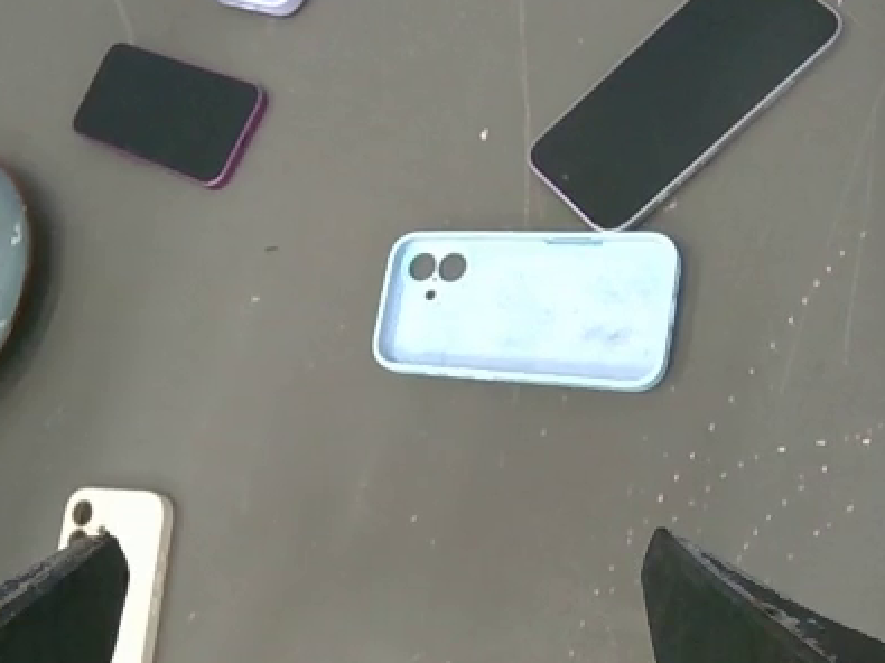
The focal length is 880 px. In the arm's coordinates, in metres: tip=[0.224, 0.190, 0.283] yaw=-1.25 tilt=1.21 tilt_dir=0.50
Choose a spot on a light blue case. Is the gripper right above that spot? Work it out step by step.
Light blue case: pixel (556, 310)
Where the gripper would land: (648, 644)
Gap right in the image ≈ -0.031 m
Gap up in the image ≈ 0.161 m
Image right, in the arm's axes = (cos(yaw), sin(yaw)) = (cos(-1.25), sin(-1.25)) = (0.315, -0.949)
Image up, in the arm's axes = (-sin(yaw), cos(yaw)) = (0.949, 0.315)
Move = gap right · image right + gap up · image up = -0.031 · (0.315, -0.949) + 0.161 · (0.949, 0.315) = (0.143, 0.080) m
New position = tip + move = (0.224, 0.190) + (0.143, 0.080) = (0.367, 0.270) m
Length of the move = √(0.143² + 0.080²) = 0.164 m
Lined up (within 0.02 m)? 0.164 ≥ 0.02, so no
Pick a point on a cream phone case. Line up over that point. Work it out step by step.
Cream phone case: pixel (133, 516)
Where the gripper would land: (648, 644)
Gap right in the image ≈ -0.284 m
Gap up in the image ≈ 0.078 m
Image right, in the arm's axes = (cos(yaw), sin(yaw)) = (cos(-1.25), sin(-1.25)) = (0.315, -0.949)
Image up, in the arm's axes = (-sin(yaw), cos(yaw)) = (0.949, 0.315)
Move = gap right · image right + gap up · image up = -0.284 · (0.315, -0.949) + 0.078 · (0.949, 0.315) = (-0.015, 0.294) m
New position = tip + move = (0.224, 0.190) + (-0.015, 0.294) = (0.209, 0.484) m
Length of the move = √((-0.015)² + 0.294²) = 0.294 m
Already lined up (within 0.02 m)? 0.294 ≥ 0.02, so no
